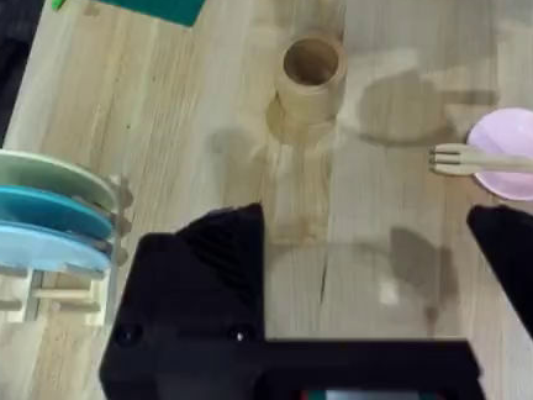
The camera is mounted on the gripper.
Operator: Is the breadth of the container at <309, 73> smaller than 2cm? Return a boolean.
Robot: False
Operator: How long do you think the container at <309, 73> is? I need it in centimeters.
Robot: 7.5
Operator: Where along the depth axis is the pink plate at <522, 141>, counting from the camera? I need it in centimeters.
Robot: 37.3
